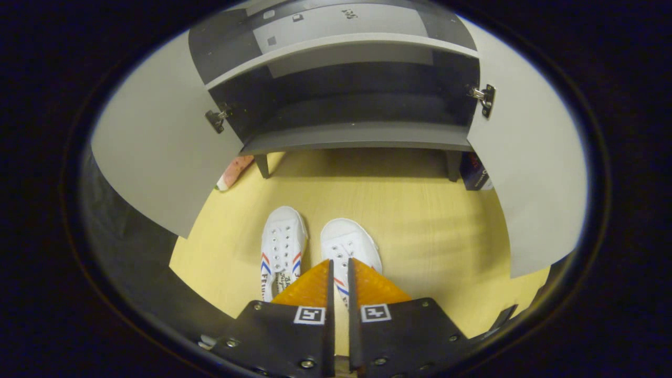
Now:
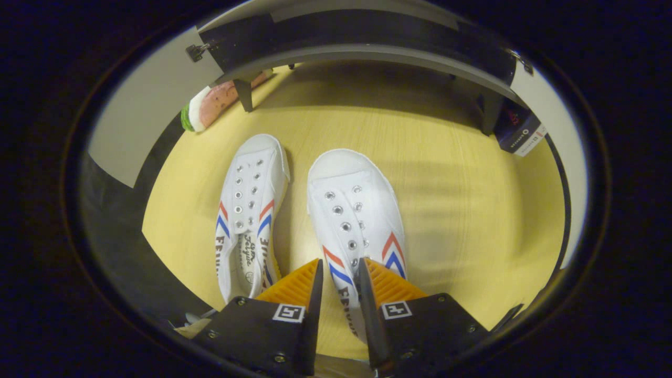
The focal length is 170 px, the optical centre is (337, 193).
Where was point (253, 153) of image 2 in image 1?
[282, 221]
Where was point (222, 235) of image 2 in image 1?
[266, 273]
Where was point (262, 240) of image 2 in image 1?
[296, 275]
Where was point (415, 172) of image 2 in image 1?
[391, 226]
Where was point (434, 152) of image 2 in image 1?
[406, 208]
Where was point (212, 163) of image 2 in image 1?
[243, 220]
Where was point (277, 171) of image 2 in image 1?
[300, 233]
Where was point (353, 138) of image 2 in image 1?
[348, 204]
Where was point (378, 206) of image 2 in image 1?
[364, 252]
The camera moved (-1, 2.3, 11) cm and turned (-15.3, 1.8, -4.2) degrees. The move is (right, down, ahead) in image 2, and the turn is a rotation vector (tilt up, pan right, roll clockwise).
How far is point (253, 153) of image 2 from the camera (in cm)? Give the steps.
Same point in image 1: (282, 221)
Lens distortion: too large to triangulate
Depth ≈ 17.6 cm
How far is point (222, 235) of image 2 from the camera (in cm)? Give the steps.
Same point in image 1: (266, 273)
Lens distortion: too large to triangulate
Depth ≈ 14.4 cm
